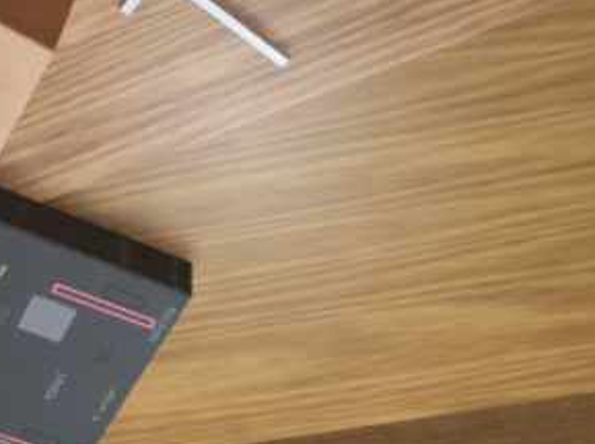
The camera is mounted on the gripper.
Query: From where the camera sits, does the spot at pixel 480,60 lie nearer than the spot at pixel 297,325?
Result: yep
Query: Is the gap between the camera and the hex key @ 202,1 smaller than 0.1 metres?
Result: nope
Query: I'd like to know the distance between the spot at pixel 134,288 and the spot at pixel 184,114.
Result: about 0.092 metres
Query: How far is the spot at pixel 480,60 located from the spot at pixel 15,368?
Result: about 0.284 metres
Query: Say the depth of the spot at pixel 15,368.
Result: about 0.425 metres
